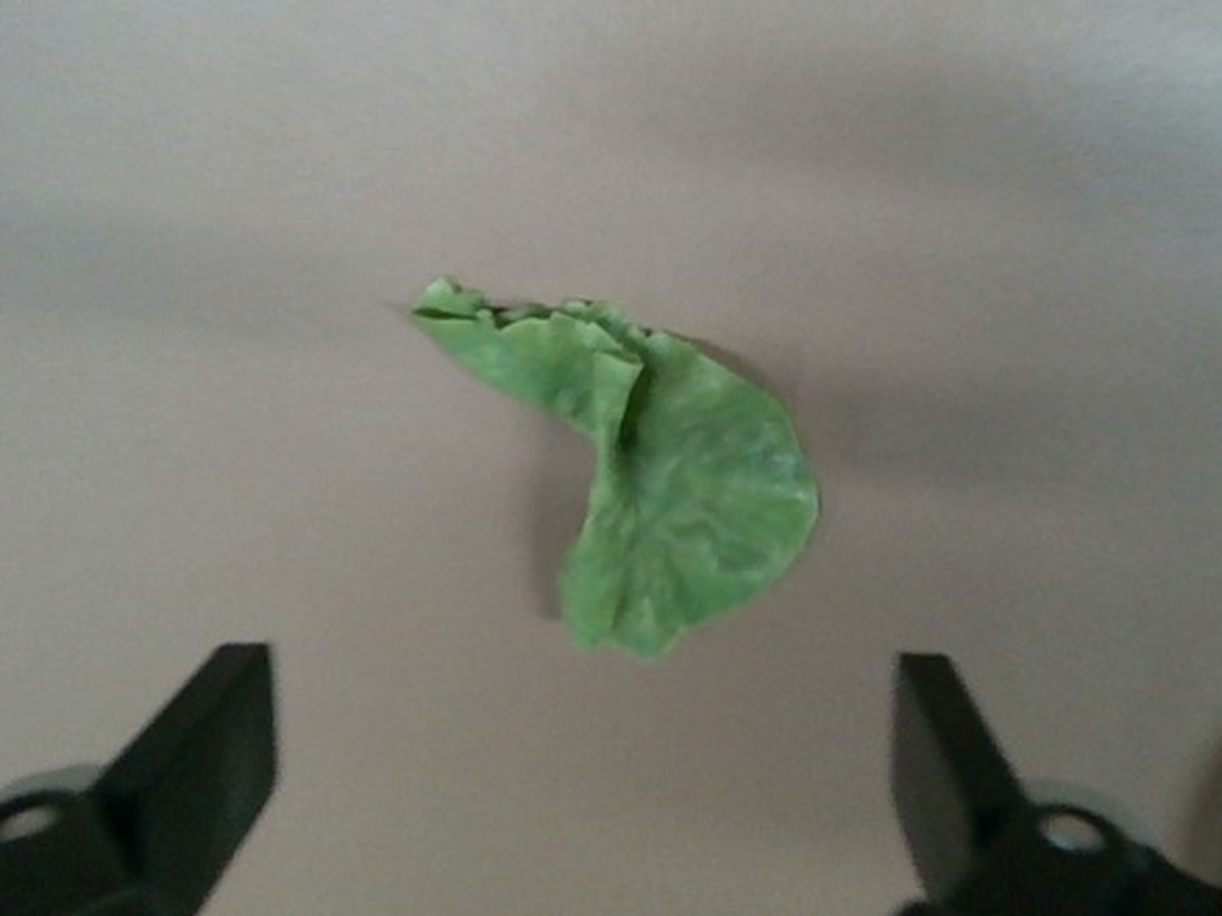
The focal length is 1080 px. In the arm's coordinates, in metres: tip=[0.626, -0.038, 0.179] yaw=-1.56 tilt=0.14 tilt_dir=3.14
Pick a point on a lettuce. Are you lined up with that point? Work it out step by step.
Lettuce: at (663, 471)
Spot straight below the gripper: (620, 382)
Error right in the image ≈ 0.013 m
Error up in the image ≈ -0.034 m
Image right, in the arm's axes = (cos(yaw), sin(yaw)) = (cos(-1.56), sin(-1.56)) = (0.011, -1.000)
Image up, in the arm's axes = (-sin(yaw), cos(yaw)) = (1.000, 0.011)
Move = error right × image right + error up × image up = 0.013 × (0.011, -1.000) + (-0.034) × (1.000, 0.011) = (-0.034, -0.013) m
Goal = tip + move = (0.626, -0.038) + (-0.034, -0.013) = (0.592, -0.051) m
Length of the move = √((-0.034)² + (-0.013)²) = 0.036 m
Lined up (within 0.02 m)? 0.036 ≥ 0.02, so no
